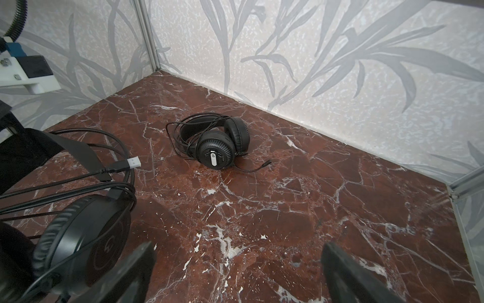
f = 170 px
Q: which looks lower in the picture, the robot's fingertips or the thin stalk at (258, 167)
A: the robot's fingertips
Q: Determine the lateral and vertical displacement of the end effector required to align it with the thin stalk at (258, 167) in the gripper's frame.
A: 69 millimetres to the right, 167 millimetres down
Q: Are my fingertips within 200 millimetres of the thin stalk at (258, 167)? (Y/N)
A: N
